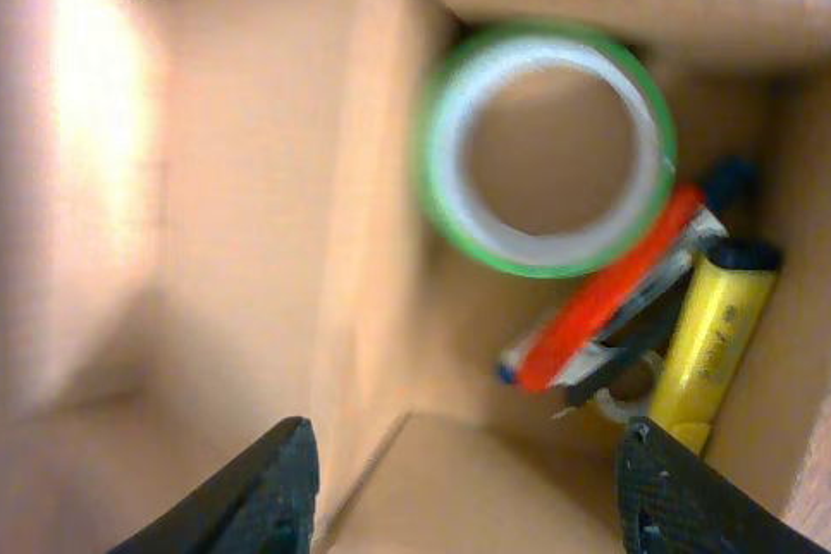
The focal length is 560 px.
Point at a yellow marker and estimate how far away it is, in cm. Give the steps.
Position in the image: (735, 272)
Opposite edges: (678, 325), (741, 352)
Size in pixels = √((741 - 678)² + (352 - 325)²) = 69 px
True size ≈ 2.4 cm
Distance from the camera = focal length × true size / size in pixels = 560 × 2.4 / 69 = 19.5 cm
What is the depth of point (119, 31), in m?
0.23
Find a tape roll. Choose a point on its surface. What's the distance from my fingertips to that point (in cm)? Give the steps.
Where the fingertips would meet: at (467, 443), depth ≈ 9.5 cm
Tape roll: at (510, 52), depth ≈ 21.6 cm
Ahead = object depth - fingertip depth = 21.6 - 9.5 = 12.1 cm
Right of the fingertips ≈ 1.5 cm
Down from the fingertips ≈ -10.9 cm
Straight-line distance = √(ahead² + right² + down²) = √(12.1² + 1.5² + (-10.9)²) = 16.4 cm
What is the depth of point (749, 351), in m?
0.20
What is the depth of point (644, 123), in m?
0.21
